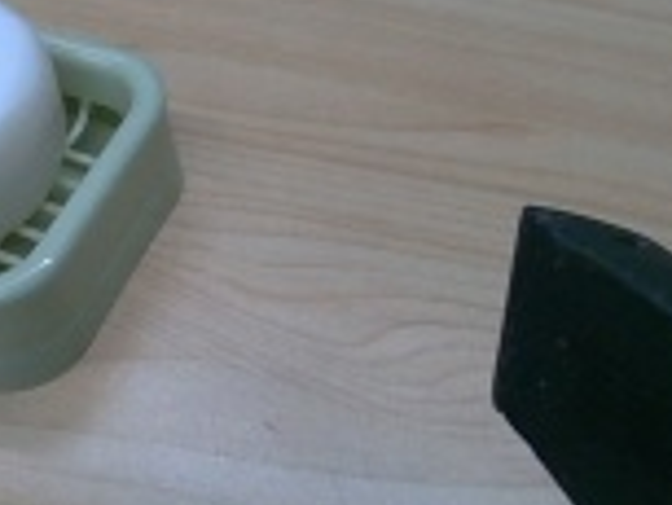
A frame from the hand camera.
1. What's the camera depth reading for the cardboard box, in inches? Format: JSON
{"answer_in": null}
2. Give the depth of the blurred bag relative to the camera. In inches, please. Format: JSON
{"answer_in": null}
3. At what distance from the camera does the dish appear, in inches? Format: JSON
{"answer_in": 8.3}
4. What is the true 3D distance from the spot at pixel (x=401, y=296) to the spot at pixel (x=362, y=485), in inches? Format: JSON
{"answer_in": 1.9}
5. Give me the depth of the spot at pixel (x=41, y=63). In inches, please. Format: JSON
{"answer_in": 8.3}
